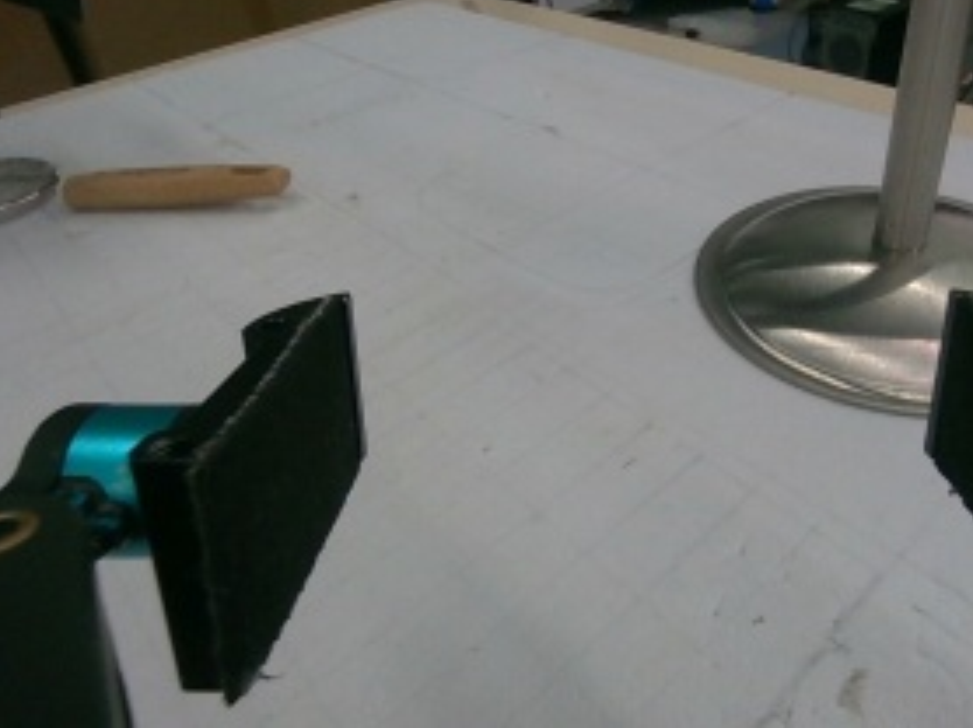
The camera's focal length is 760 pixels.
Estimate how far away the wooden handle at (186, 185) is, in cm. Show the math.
Physical size ≈ 11.7 cm
Opposite edges: (64, 192), (288, 181)
Size in pixels = √((288 - 64)² + (192 - 181)²) = 224 px
Depth = focal length · physical size / size in pixels = 760 · 11.7 / 224 = 39.7 cm
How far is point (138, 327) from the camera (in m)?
0.304
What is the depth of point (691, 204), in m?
0.355
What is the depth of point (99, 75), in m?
1.639
